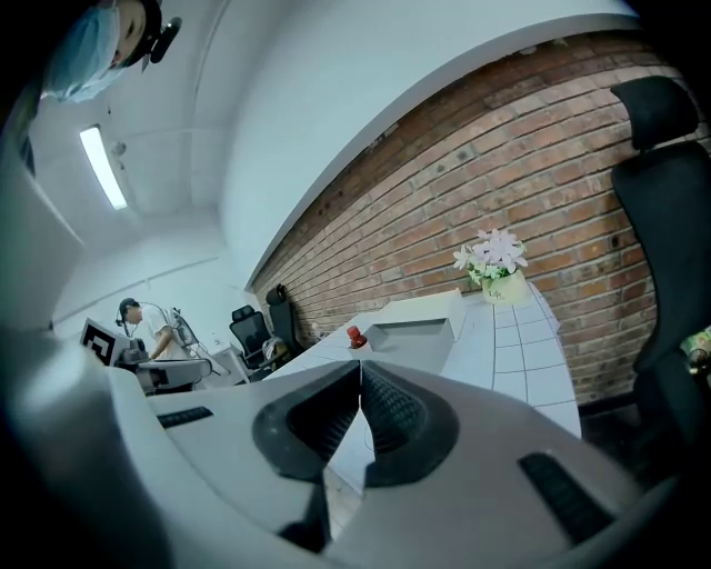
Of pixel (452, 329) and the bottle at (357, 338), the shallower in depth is pixel (452, 329).
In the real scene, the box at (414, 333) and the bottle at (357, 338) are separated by 0.158 m, point to point.
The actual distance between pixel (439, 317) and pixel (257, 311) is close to 2.671 m.
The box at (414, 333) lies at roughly 0.432 m from the camera.
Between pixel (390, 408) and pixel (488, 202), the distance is 0.597 m.
